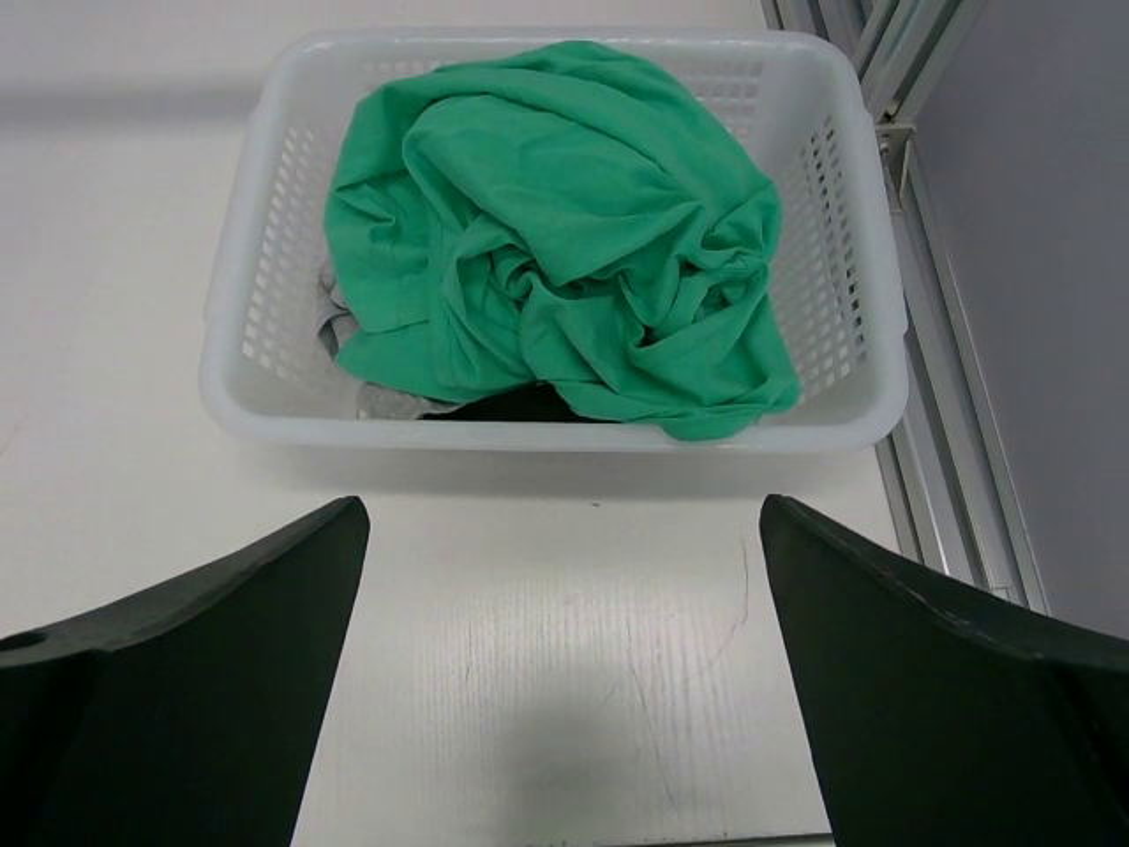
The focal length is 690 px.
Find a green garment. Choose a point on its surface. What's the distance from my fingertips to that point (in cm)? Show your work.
Where the fingertips would meet: pixel (560, 514), depth ≈ 14.9 cm
Green garment: pixel (542, 216), depth ≈ 30.5 cm
Ahead = object depth − fingertip depth = 30.5 − 14.9 = 15.6 cm
Right of the fingertips ≈ -0.9 cm
Down from the fingertips ≈ -11.4 cm
Distance = √(ahead² + right² + down²) = √(15.6² + (-0.9)² + (-11.4)²) = 19.3 cm
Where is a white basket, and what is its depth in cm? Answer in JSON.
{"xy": [782, 89], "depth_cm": 42.5}
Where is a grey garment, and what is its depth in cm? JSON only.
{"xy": [385, 404], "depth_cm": 35.3}
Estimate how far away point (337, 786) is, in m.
0.37
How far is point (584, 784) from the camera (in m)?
0.37
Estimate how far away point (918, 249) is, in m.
0.46
